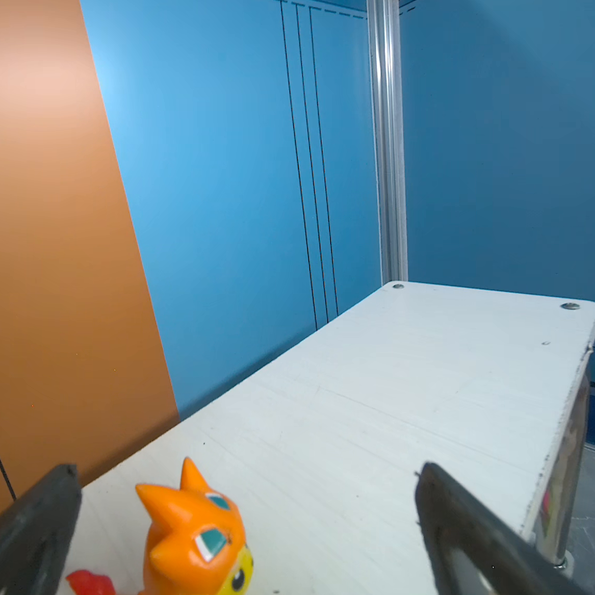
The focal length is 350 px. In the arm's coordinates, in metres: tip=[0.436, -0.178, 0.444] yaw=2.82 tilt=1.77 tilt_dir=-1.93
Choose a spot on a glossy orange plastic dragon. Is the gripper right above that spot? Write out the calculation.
Glossy orange plastic dragon: pixel (198, 557)
Spot straight below the gripper: below the image
Error right in the image ~ -0.021 m
Error up in the image ~ 0.006 m
Image right, in the arm's axes = (cos(yaw), sin(yaw)) = (cos(2.82), sin(2.82)) = (-0.949, 0.316)
Image up, in the arm's axes = (-sin(yaw), cos(yaw)) = (-0.316, -0.949)
Move = error right * image right + error up * image up = -0.021 * (-0.949, 0.316) + 0.006 * (-0.316, -0.949) = (0.018, -0.012) m
Target = tip + move = (0.436, -0.178) + (0.018, -0.012) = (0.454, -0.190) m
Length of the move = sqrt(0.018**2 + (-0.012)**2) = 0.022 m
Lined up (within 0.02 m)? 0.022 >= 0.02, so no
